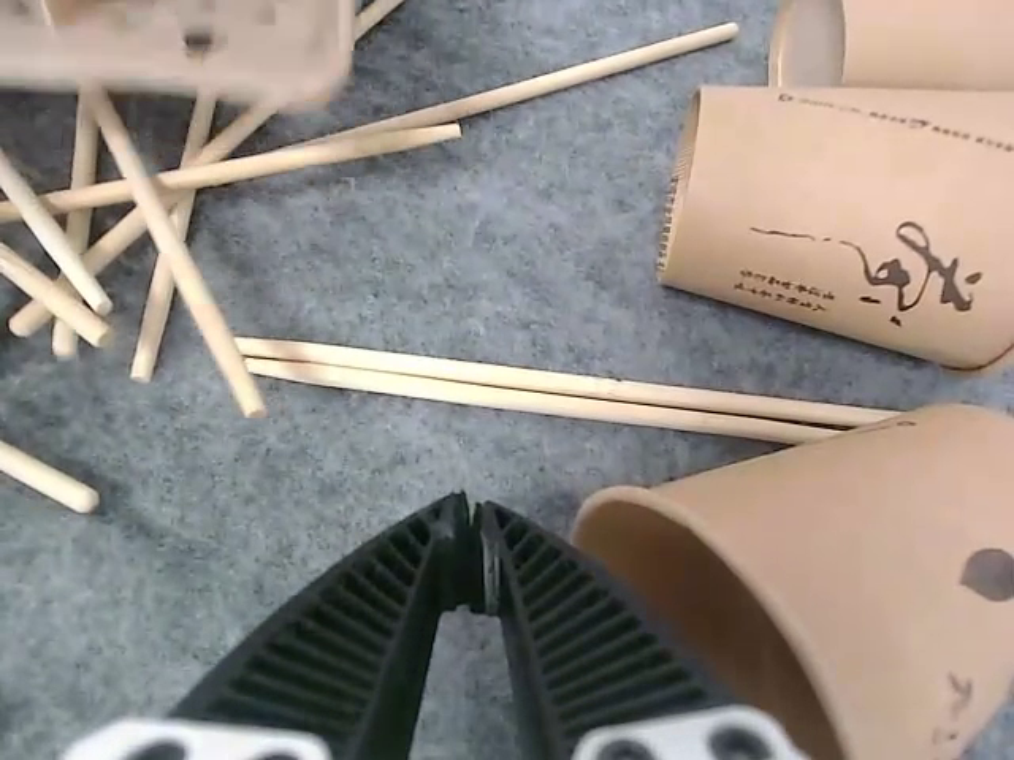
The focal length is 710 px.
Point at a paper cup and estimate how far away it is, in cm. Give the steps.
Position in the image: (846, 212)
Edges: (835, 332), (840, 90)
Span in the image = √((840 − 835)² + (332 − 90)²) = 242 px
True span ≈ 5.8 cm
Distance from the camera = focal length × true span / span in the image = 710 × 5.8 / 242 = 17.0 cm
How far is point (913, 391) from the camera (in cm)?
20.5
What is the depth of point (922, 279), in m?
0.16
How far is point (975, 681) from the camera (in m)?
0.10
